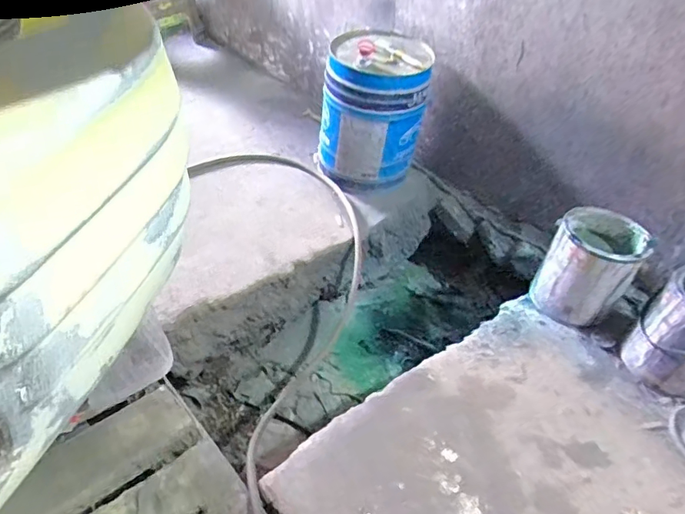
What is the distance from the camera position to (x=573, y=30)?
110.6cm

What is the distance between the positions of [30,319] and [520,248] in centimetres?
131.8

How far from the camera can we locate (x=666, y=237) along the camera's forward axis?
43.81 inches

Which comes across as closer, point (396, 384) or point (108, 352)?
point (108, 352)

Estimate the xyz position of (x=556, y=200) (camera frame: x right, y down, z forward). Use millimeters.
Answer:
(512, -136, 1274)

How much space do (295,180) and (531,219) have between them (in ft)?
2.093

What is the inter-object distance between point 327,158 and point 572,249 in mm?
692

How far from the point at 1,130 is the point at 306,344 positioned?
1192mm

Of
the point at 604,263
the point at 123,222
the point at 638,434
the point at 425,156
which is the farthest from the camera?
the point at 425,156

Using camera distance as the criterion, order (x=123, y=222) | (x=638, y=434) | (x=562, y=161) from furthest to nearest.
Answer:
(x=562, y=161) > (x=638, y=434) > (x=123, y=222)

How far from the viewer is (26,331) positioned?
0.593 ft

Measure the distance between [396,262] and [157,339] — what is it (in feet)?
3.002

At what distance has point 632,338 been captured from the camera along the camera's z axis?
106.4 centimetres

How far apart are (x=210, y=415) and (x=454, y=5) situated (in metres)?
1.148

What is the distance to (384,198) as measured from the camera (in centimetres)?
138.1

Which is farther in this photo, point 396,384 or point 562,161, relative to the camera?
point 562,161

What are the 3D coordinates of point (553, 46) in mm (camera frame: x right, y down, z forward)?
(453, -456, 1149)

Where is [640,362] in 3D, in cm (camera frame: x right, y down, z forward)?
(57.7, 20.6, 104.8)

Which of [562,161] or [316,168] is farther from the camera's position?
[316,168]

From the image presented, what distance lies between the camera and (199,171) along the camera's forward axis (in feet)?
4.698

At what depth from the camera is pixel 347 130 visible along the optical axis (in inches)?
52.09

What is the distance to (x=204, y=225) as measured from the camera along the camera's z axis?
1.231 metres

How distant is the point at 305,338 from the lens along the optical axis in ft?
4.345
